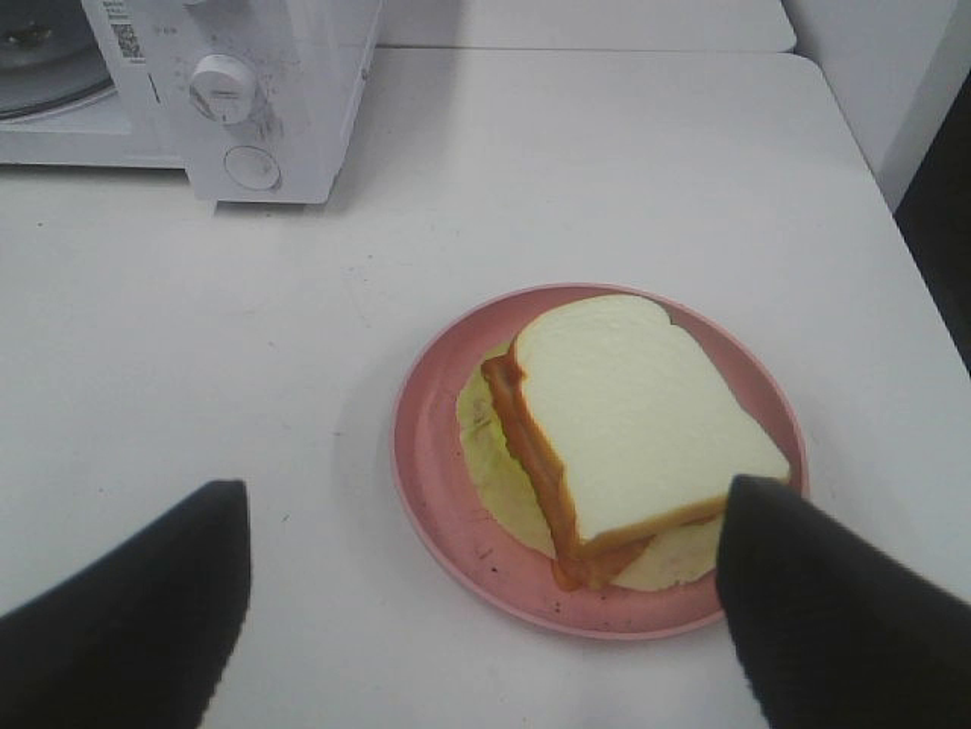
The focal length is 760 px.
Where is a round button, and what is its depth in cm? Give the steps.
Position in the image: (251, 166)
Endpoints: (225, 167), (278, 167)
Size in pixels = 278 - 225 = 53 px
Physical size ~ 3.5 cm
Depth = focal length * physical size / size in pixels = 760 * 3.5 / 53 = 50.2 cm
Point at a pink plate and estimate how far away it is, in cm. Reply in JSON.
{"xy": [483, 558], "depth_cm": 36.9}
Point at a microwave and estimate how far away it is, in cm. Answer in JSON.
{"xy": [237, 91], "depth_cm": 44.8}
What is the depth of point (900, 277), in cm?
50.5
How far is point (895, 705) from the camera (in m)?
0.076
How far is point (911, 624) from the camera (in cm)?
7.6
